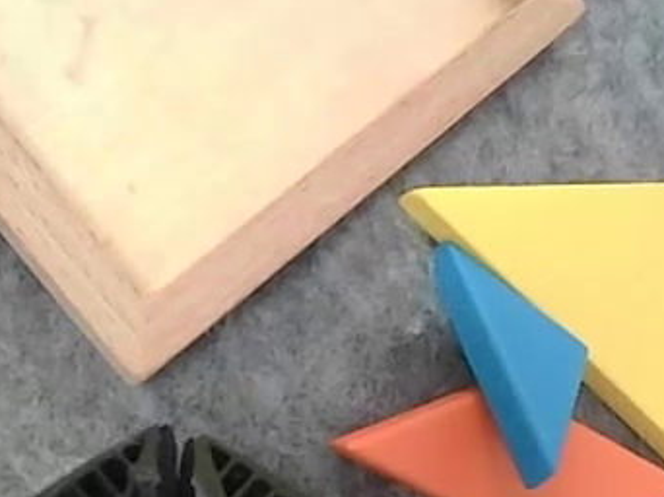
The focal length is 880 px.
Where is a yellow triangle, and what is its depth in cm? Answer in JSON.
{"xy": [624, 309], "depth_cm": 17.4}
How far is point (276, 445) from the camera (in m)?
0.159
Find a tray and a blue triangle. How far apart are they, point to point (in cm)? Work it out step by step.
Tray: at (169, 47), depth ~ 16.1 cm
Blue triangle: at (509, 360), depth ~ 15.8 cm
Offset across the image ~ 8.3 cm
Depth offset = 16.1 - 15.8 = 0.3 cm
Straight-line distance = sqrt(offset across the image**2 + depth offset**2) = sqrt(8.3**2 + 0.3**2) = 8.3 cm
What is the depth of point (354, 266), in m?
0.168
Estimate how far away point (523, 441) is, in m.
0.154
